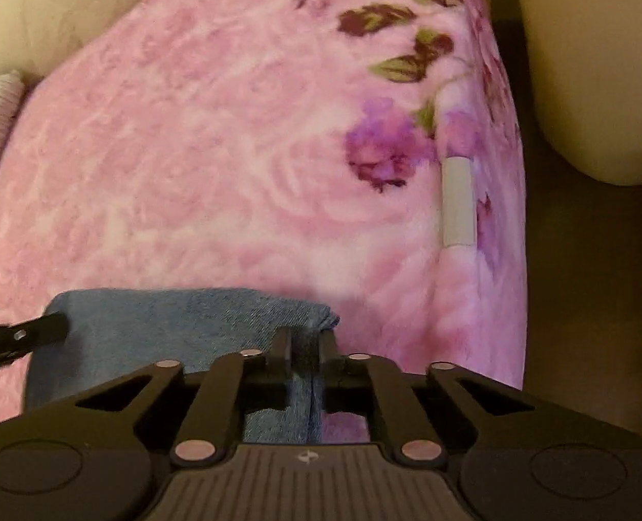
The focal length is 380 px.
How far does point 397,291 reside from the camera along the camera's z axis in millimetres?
183

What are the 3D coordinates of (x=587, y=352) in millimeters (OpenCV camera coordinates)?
(464, 161, 537)

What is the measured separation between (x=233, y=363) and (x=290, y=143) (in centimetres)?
17.9

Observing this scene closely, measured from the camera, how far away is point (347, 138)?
0.718ft

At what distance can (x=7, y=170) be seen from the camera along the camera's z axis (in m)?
0.572

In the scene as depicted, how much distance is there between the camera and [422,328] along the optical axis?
17.2 centimetres

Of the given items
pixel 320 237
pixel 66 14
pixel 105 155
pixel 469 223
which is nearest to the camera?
pixel 469 223

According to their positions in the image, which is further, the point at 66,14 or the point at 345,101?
the point at 66,14

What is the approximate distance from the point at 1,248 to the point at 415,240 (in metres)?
0.638

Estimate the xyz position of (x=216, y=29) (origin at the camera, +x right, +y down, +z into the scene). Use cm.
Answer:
(-10.5, -23.6, 33.2)

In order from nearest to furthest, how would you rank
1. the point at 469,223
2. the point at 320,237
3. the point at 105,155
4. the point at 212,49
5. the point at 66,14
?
the point at 469,223 < the point at 320,237 < the point at 212,49 < the point at 105,155 < the point at 66,14

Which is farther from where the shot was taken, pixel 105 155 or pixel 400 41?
pixel 105 155

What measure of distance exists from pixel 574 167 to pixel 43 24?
1.114 metres

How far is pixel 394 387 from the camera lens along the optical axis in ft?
0.262

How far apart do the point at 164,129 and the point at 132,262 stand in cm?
12.8

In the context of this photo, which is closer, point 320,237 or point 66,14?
point 320,237

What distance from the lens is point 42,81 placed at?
2.147ft

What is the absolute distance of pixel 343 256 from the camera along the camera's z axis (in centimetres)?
20.0

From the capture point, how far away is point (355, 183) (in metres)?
0.209

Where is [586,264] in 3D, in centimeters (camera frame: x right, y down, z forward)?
(47.9, 1.0, 57.4)

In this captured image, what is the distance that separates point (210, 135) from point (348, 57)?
122 mm

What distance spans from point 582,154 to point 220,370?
0.712 meters

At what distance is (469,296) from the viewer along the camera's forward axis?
17.0 centimetres
